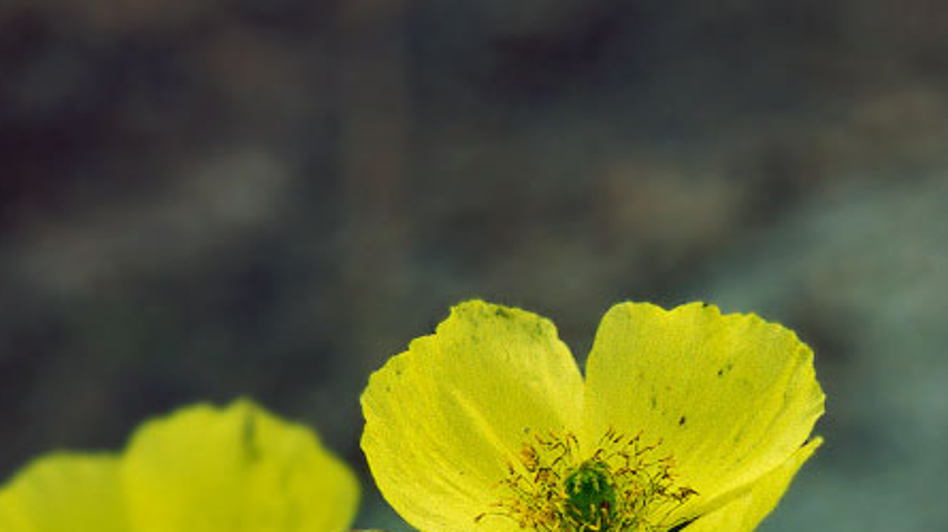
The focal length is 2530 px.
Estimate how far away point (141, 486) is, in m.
0.263
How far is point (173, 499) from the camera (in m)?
0.262
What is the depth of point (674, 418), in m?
0.226
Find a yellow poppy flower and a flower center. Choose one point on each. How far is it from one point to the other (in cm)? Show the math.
Yellow poppy flower: pixel (580, 450), depth ≈ 23.1 cm
Flower center: pixel (591, 496), depth ≈ 22.2 cm
Gap across the image ≈ 0.5 cm
Depth gap = 23.1 - 22.2 = 0.9 cm
Total distance = √(gap across the image² + depth gap²) = √(0.5² + 0.9²) = 1.0 cm
